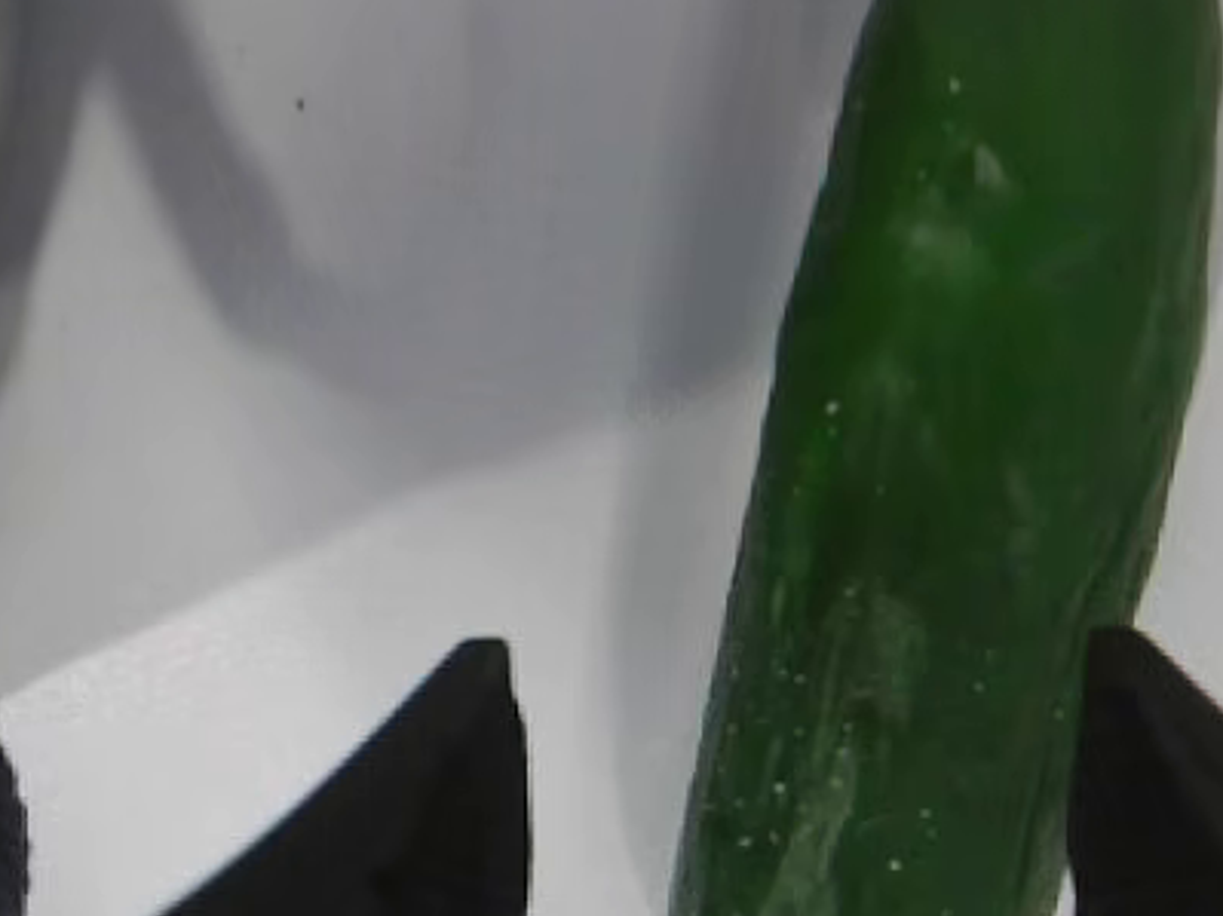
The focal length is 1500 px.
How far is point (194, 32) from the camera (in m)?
0.203
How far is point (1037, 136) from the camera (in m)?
0.135
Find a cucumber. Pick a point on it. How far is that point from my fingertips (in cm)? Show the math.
Where the fingertips would meet: at (786, 737), depth ~ 12.1 cm
Cucumber: at (988, 353), depth ~ 13.8 cm
Ahead = object depth - fingertip depth = 13.8 - 12.1 = 1.7 cm
Right of the fingertips ~ 1.8 cm
Down from the fingertips ~ -3.2 cm
Straight-line distance = sqrt(ahead**2 + right**2 + down**2) = sqrt(1.7**2 + 1.8**2 + (-3.2)**2) = 4.0 cm
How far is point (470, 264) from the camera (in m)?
0.198
